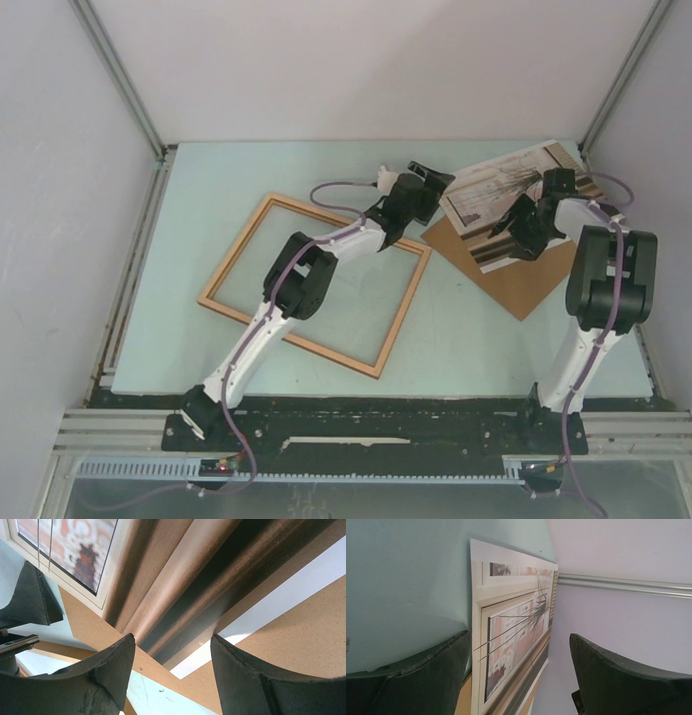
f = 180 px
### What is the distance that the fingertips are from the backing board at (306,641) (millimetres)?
97 mm

